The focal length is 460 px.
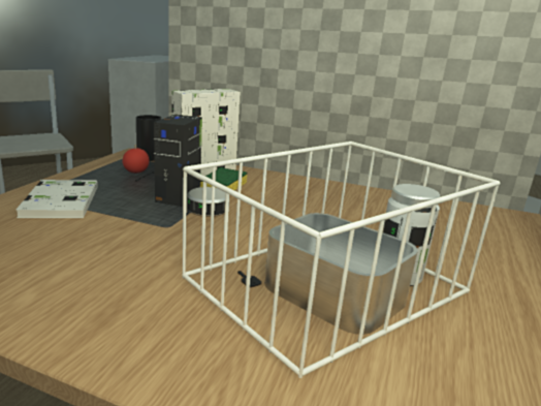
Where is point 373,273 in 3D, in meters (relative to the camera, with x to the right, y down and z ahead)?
(0.111, 0.077, 0.526)

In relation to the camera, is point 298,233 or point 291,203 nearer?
point 298,233

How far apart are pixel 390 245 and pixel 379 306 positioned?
0.383 ft

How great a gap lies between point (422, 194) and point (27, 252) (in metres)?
0.602

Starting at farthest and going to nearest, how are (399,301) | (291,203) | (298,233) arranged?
(291,203), (298,233), (399,301)

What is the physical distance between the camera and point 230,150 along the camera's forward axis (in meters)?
1.139

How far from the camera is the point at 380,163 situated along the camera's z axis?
138.9 centimetres

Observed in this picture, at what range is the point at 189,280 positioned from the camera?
655mm

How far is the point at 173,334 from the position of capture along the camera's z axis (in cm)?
54.6

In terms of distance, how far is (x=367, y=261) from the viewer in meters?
0.704

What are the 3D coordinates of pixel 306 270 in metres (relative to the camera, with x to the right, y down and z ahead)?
(0.045, 0.087, 0.608)

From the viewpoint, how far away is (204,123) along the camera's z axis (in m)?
1.075

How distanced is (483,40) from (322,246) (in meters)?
0.791

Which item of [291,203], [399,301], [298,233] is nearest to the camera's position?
[399,301]

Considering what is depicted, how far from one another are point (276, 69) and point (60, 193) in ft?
2.501

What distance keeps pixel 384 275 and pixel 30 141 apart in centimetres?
260.7

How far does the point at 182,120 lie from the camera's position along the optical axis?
91.8 centimetres

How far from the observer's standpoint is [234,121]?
1119mm

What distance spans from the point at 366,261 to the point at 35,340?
463 mm

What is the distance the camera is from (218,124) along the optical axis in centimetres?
109.6

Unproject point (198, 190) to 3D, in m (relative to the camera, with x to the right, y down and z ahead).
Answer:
(-0.146, -0.025, 0.929)

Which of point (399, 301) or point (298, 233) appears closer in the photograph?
point (399, 301)
